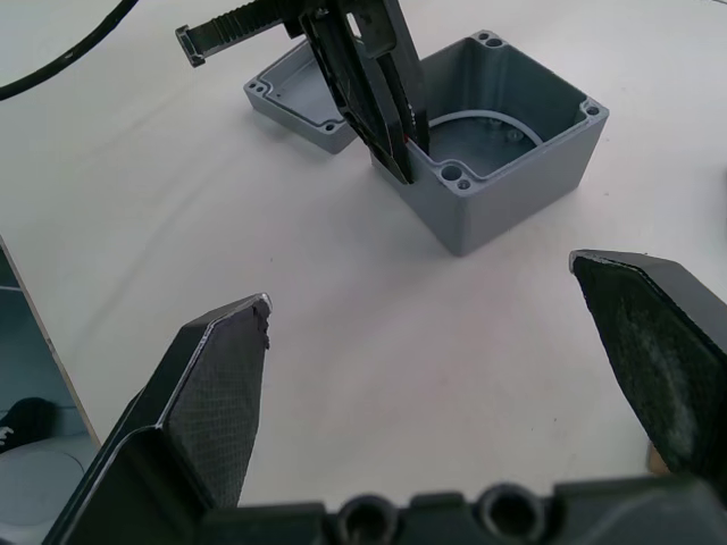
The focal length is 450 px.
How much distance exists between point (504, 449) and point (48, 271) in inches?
9.58

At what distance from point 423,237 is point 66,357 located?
7.07 inches

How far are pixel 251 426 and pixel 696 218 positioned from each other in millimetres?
206

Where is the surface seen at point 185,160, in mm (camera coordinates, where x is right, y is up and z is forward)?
(-106, 68, 268)

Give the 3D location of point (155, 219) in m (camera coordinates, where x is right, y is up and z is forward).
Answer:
(-0.115, 0.029, 0.248)

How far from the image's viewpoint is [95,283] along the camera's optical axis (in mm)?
231

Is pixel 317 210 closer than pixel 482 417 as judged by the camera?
No

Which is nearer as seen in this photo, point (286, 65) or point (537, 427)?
point (537, 427)

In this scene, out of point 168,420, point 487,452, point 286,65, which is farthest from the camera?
point 286,65

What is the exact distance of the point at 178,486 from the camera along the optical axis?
64 millimetres

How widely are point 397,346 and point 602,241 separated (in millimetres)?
102

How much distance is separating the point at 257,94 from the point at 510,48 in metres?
0.146

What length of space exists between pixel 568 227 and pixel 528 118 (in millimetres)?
60

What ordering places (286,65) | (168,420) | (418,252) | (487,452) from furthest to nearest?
(286,65), (418,252), (487,452), (168,420)

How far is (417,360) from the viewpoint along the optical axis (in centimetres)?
17.9

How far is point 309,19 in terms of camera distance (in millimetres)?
166

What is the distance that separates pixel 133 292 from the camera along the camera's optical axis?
225 millimetres

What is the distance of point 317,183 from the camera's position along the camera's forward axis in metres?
0.242

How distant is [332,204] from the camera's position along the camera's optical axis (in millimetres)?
232

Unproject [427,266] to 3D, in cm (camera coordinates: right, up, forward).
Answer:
(3.0, 0.3, 20.1)

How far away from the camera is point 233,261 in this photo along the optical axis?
22.4 cm

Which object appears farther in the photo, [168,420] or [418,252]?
[418,252]

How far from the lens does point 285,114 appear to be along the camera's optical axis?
260 millimetres
